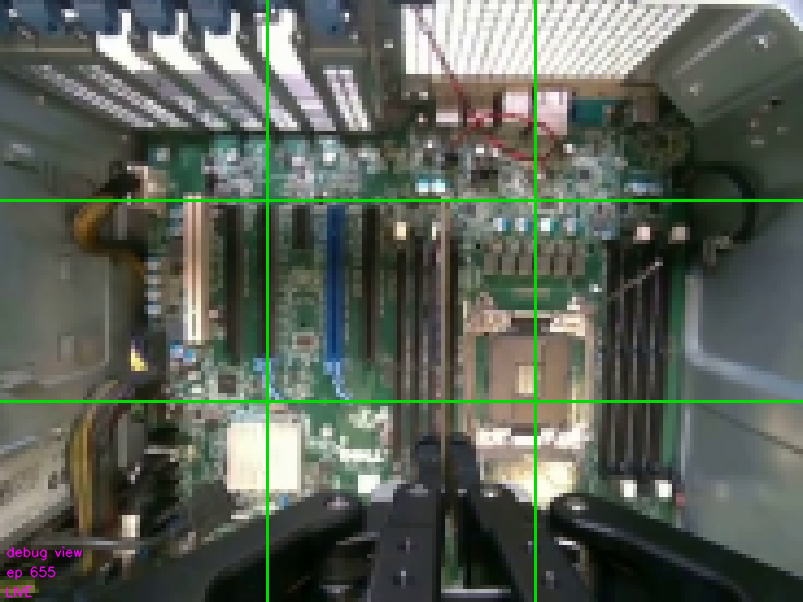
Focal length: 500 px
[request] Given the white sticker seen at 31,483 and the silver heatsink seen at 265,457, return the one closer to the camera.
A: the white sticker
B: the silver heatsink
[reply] A
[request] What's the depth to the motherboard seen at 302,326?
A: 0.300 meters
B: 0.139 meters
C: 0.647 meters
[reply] A
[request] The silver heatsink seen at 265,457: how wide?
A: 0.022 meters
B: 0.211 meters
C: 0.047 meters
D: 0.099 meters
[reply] C
